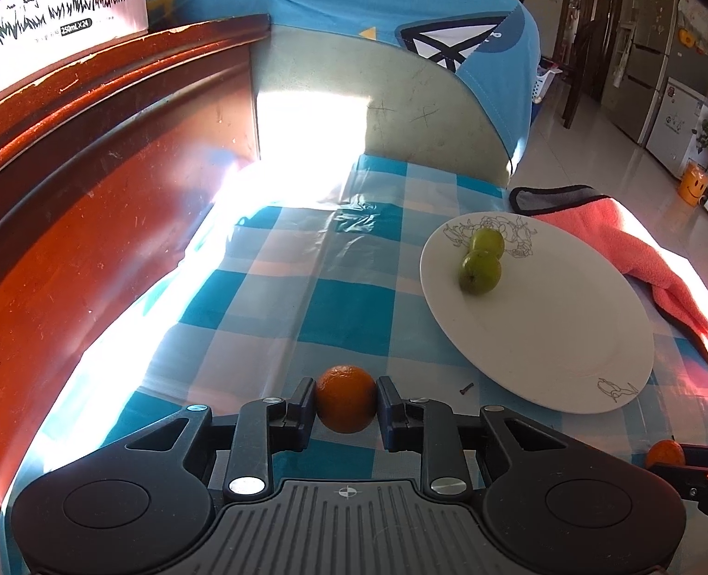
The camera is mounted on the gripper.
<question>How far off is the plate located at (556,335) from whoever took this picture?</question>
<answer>Around 0.215 m.</answer>
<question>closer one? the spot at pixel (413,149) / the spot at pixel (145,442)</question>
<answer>The spot at pixel (145,442).</answer>
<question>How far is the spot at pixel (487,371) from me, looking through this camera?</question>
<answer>Around 0.179 m.</answer>
